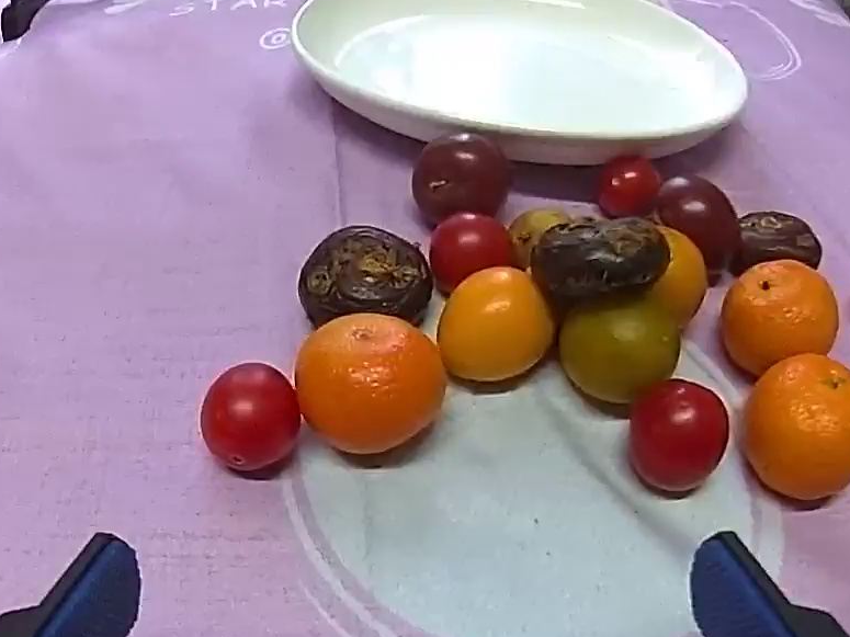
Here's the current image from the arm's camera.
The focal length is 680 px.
(1) width of the smooth orange fruit seen at x=371, y=380, in inches?
Solution: 1.7
(2) What's the distance between the smooth orange fruit seen at x=371, y=380 and the white plate seen at x=573, y=74, in inches?
Solution: 10.8
(3) i need the depth for the smooth orange fruit seen at x=371, y=380
Use inches.
Solution: 7.2
(4) Checking: how far is the white plate seen at x=573, y=74 from my camera right now, in inches?
Solution: 14.5
